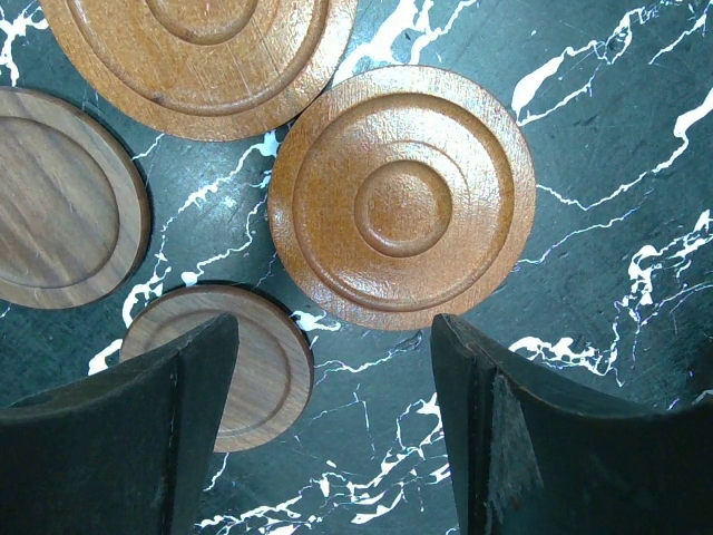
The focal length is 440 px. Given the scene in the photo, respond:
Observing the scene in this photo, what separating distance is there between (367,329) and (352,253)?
1.67 inches

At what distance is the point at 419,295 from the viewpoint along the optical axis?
19.3cm

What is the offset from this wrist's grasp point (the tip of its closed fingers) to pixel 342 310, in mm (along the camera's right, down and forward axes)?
(2, 0, 43)

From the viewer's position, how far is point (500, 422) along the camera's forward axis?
0.276 ft

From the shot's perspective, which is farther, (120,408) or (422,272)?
(422,272)

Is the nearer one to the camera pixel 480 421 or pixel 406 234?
pixel 480 421

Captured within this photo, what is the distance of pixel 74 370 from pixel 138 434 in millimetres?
163

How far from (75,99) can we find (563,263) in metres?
0.22

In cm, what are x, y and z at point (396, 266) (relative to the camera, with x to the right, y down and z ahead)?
(1.7, -0.2, 18.9)

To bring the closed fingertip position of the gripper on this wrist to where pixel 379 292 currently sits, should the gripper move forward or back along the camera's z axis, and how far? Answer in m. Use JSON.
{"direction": "forward", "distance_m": 0.042}

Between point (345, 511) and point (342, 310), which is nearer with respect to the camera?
point (342, 310)

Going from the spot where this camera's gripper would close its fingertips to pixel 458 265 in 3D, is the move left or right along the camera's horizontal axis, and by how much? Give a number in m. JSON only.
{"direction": "right", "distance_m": 0.052}

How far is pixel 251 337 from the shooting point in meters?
0.20

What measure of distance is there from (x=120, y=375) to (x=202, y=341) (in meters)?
0.03

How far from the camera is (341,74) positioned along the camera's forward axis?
0.17m

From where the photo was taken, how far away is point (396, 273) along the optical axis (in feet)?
0.62

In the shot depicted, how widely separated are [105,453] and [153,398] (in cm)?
1.7

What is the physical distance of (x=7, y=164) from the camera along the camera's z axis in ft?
0.55

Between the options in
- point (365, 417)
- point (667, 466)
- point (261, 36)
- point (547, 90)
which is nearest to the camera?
point (667, 466)

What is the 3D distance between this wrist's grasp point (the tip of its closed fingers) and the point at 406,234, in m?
0.06

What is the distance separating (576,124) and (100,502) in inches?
7.86

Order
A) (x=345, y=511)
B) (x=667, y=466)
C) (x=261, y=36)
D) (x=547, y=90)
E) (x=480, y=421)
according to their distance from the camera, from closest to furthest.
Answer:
(x=667, y=466), (x=480, y=421), (x=261, y=36), (x=547, y=90), (x=345, y=511)

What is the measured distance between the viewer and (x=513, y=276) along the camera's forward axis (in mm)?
204

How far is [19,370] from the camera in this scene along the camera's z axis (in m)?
0.20

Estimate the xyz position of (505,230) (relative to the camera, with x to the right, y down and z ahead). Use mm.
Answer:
(62, -17, 184)

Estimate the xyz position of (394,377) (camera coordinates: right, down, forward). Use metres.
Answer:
(0.019, 0.053, 0.219)

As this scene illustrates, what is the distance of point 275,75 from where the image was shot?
16.0 centimetres
